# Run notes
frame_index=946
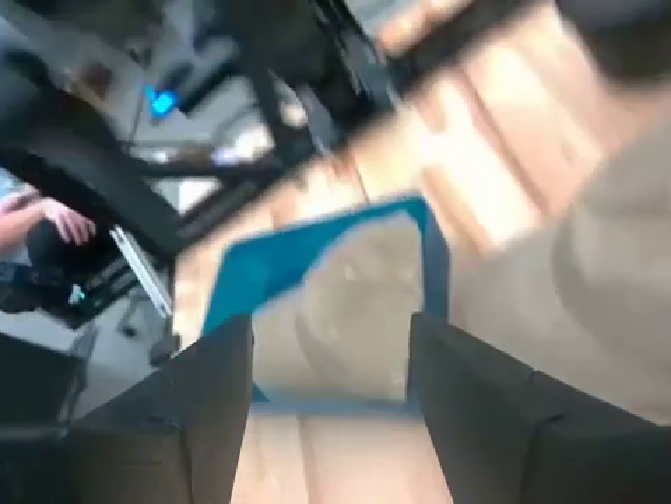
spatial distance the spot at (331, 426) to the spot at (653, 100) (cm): 39.1
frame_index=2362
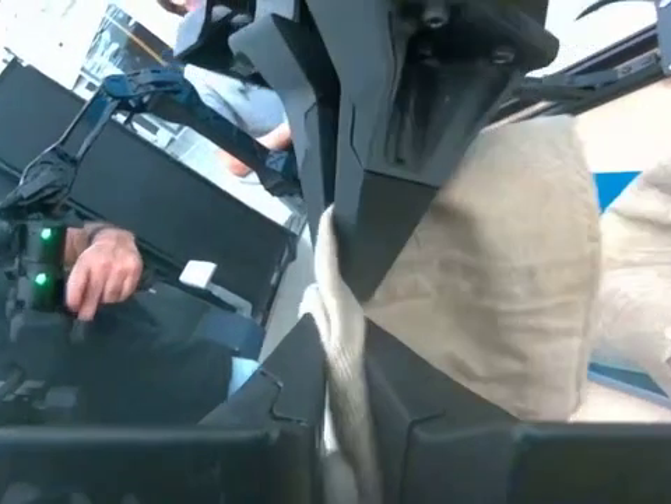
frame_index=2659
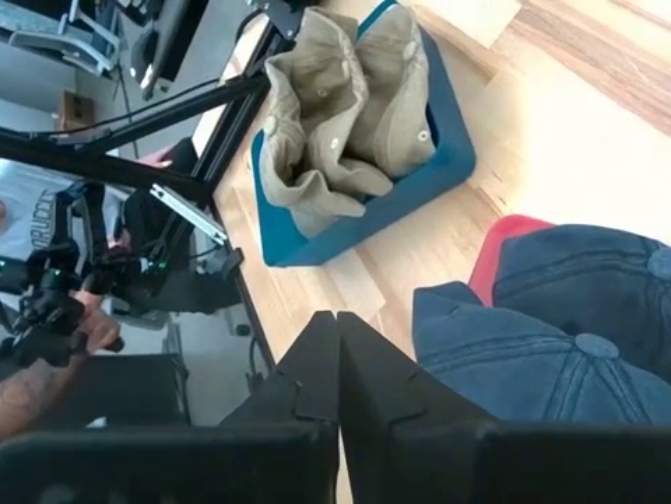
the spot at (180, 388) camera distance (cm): 260.8
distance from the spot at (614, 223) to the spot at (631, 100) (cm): 8.8
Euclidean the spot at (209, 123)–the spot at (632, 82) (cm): 70.7
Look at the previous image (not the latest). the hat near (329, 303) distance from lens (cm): 10.0
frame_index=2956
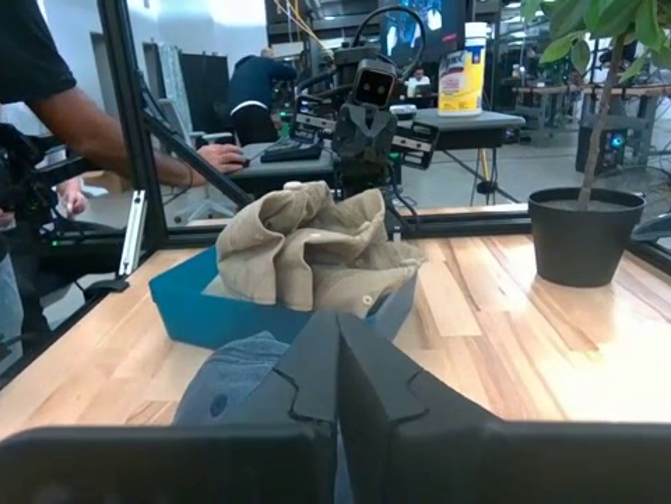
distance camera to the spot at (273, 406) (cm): 6.1
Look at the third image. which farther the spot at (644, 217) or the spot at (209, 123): spot at (209, 123)
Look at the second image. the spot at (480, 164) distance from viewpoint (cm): 13.4
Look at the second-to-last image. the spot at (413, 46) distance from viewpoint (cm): 37.4
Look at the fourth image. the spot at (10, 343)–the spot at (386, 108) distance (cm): 51.3
